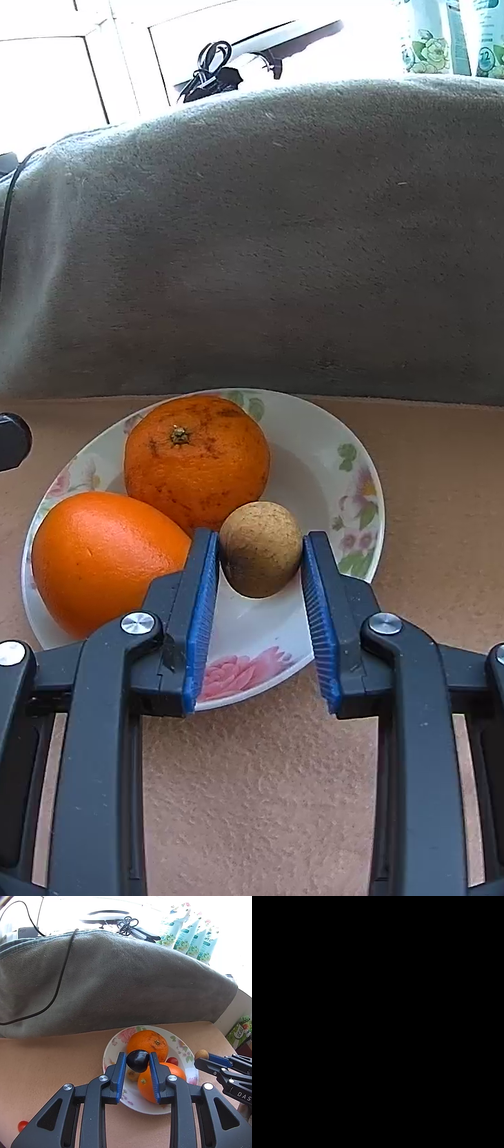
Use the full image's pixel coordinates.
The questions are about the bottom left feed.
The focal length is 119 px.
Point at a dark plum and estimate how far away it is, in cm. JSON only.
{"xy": [138, 1060], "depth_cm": 11.4}
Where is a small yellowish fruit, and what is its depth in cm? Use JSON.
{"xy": [132, 1075], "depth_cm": 17.9}
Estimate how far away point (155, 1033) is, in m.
0.21
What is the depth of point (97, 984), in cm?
15.4
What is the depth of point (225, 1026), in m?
0.54
